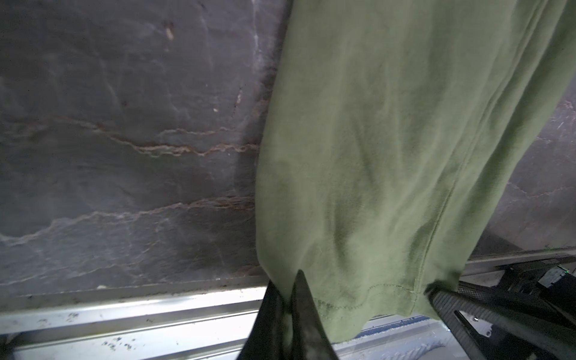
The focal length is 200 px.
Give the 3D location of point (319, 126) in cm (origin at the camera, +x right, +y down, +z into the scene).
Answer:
(1.4, -2.0, 9.0)

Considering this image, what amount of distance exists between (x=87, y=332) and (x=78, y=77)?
0.345 ft

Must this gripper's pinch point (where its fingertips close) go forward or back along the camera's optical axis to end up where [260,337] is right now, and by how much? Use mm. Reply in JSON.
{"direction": "back", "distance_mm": 32}

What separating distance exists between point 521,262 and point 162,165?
0.370 m

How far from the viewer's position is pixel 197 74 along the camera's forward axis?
7.5cm

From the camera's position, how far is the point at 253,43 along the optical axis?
3.05 inches

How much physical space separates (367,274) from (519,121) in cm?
12.7

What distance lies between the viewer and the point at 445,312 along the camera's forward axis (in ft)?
0.504

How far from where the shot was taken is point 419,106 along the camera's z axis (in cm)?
9.7

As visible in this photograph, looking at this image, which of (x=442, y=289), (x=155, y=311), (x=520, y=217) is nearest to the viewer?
(x=155, y=311)

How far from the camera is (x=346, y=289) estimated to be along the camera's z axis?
12.6 cm

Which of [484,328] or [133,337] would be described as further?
[484,328]

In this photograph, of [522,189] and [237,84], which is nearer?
[237,84]

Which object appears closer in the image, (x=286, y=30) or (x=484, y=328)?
(x=286, y=30)

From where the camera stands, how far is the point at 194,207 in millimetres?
91

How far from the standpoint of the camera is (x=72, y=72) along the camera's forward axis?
0.064 m

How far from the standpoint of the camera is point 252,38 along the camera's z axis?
0.077m

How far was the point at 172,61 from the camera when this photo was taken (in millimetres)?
71

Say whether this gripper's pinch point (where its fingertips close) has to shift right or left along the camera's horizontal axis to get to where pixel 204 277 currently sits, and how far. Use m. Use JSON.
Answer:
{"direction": "left", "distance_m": 0.042}

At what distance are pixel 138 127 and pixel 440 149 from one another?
0.472ft

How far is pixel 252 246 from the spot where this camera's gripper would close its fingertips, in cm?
2.7

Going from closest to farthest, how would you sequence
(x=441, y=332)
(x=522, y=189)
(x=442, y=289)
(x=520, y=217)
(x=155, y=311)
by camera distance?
(x=155, y=311), (x=442, y=289), (x=522, y=189), (x=520, y=217), (x=441, y=332)

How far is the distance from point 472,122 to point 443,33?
54mm

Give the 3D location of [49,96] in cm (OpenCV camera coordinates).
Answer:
(-7.6, -2.3, 6.4)

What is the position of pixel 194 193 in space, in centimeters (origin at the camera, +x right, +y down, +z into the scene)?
(-4.1, 0.8, 8.8)

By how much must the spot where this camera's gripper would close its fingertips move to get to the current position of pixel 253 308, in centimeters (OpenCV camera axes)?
(-2.0, 2.6, 2.9)
